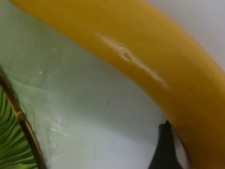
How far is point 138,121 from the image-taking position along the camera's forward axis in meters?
0.130

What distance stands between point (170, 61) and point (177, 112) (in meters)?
0.025

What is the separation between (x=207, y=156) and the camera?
0.337ft

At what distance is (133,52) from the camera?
0.095 meters

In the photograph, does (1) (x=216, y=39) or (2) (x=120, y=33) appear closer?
(2) (x=120, y=33)

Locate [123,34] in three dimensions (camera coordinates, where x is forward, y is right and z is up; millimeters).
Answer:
(94, 5, 22)

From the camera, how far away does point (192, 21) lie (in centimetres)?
12.0

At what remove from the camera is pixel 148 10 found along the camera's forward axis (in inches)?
3.82

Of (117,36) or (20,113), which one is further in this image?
(20,113)

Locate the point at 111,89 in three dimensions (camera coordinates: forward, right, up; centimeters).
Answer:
(13.1, 0.0, -0.3)

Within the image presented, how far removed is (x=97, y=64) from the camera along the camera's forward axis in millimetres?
130

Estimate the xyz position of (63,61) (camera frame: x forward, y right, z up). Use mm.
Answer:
(132, -30, 14)

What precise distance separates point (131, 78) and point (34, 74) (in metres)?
0.064

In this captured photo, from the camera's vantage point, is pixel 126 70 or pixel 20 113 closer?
pixel 126 70

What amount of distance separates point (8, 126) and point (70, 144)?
0.129 ft

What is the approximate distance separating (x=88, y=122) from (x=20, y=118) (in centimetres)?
4.1

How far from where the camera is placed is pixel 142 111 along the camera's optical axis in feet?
0.425

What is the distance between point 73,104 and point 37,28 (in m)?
0.049

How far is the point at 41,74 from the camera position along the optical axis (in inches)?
5.22

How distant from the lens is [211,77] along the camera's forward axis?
0.307 feet

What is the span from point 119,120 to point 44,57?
0.059 meters
